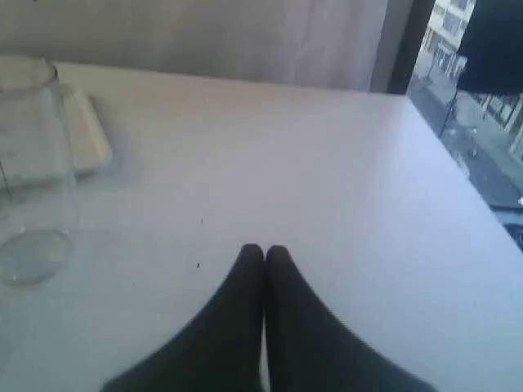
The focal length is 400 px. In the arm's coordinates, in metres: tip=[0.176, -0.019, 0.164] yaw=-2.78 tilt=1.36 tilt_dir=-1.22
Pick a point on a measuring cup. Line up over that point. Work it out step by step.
Measuring cup: at (29, 171)
Going straight down, the gripper lands: below the picture
Offset right in the picture ≈ -0.151 m
Offset up in the picture ≈ 0.149 m
Picture right, in the arm's axes = (cos(yaw), sin(yaw)) = (cos(-2.78), sin(-2.78)) = (-0.935, -0.354)
Picture up, in the arm's axes = (-sin(yaw), cos(yaw)) = (0.354, -0.935)
Move = offset right * picture right + offset up * picture up = -0.151 * (-0.935, -0.354) + 0.149 * (0.354, -0.935) = (0.194, -0.086) m
New position = tip + move = (0.176, -0.019) + (0.194, -0.086) = (0.370, -0.105) m
Length of the move = sqrt(0.194^2 + (-0.086)^2) = 0.212 m
Lined up before moving (within 0.02 m)? 0.212 >= 0.02, so no
